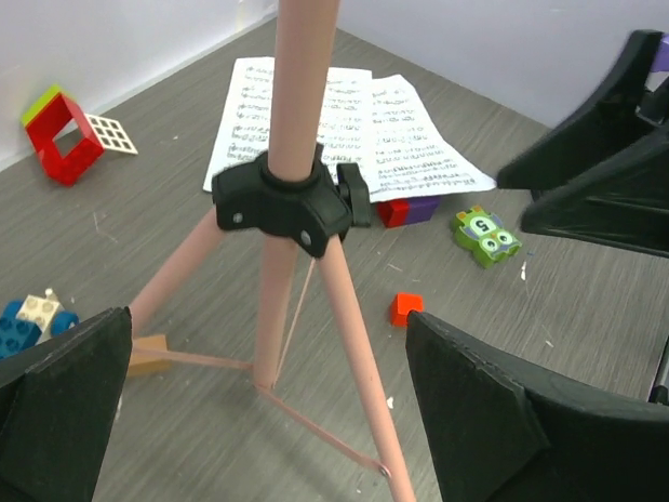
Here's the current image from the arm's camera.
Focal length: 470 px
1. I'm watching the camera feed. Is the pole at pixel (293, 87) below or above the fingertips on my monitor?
Above.
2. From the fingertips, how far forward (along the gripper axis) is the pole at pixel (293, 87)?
About 7.2 centimetres.
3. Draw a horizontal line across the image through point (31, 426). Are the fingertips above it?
Yes.
